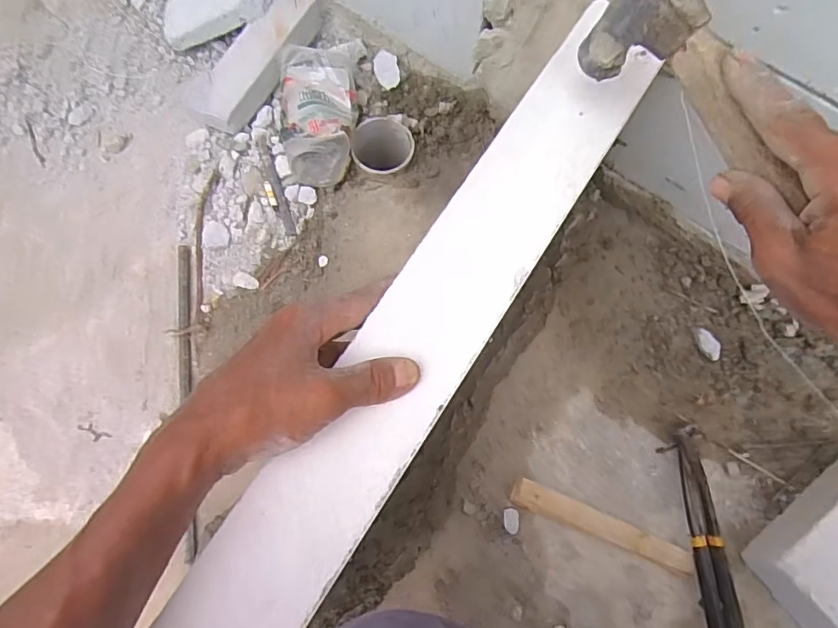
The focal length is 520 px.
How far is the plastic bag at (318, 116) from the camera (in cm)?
61.6
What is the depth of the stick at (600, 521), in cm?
51.9
